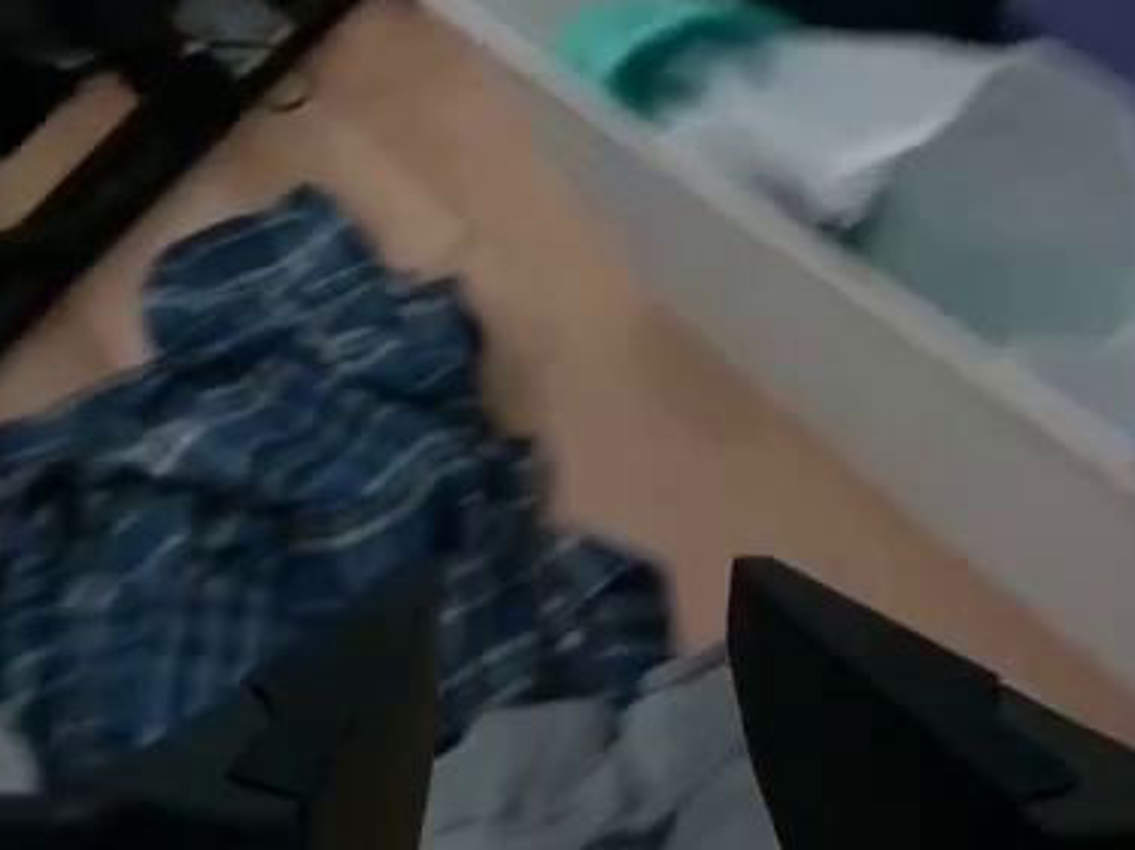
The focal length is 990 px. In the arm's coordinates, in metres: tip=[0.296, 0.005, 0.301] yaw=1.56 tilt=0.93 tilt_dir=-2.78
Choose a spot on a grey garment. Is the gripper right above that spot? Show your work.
Grey garment: at (593, 830)
Going straight down, the gripper lands at: (896, 841)
Offset right in the picture ≈ -0.095 m
Offset up in the picture ≈ 0.003 m
Picture right, in the arm's axes = (cos(yaw), sin(yaw)) = (cos(1.56), sin(1.56)) = (0.011, 1.000)
Picture up, in the arm's axes = (-sin(yaw), cos(yaw)) = (-1.000, 0.011)
Move = offset right * picture right + offset up * picture up = -0.095 * (0.011, 1.000) + 0.003 * (-1.000, 0.011) = (-0.004, -0.095) m
New position = tip + move = (0.296, 0.005) + (-0.004, -0.095) = (0.292, -0.090) m
Distance to move = sqrt((-0.004)^2 + (-0.095)^2) = 0.095 m
Lined up (within 0.02 m)? 0.095 >= 0.02, so no
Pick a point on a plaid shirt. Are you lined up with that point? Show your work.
Plaid shirt: at (289, 459)
Going straight down, the gripper lands at: (896, 841)
Offset right in the picture ≈ -0.217 m
Offset up in the picture ≈ 0.157 m
Picture right, in the arm's axes = (cos(yaw), sin(yaw)) = (cos(1.56), sin(1.56)) = (0.011, 1.000)
Picture up, in the arm's axes = (-sin(yaw), cos(yaw)) = (-1.000, 0.011)
Move = offset right * picture right + offset up * picture up = -0.217 * (0.011, 1.000) + 0.157 * (-1.000, 0.011) = (-0.159, -0.215) m
New position = tip + move = (0.296, 0.005) + (-0.159, -0.215) = (0.137, -0.210) m
Distance to move = sqrt((-0.159)^2 + (-0.215)^2) = 0.267 m
Lined up (within 0.02 m)? 0.267 >= 0.02, so no
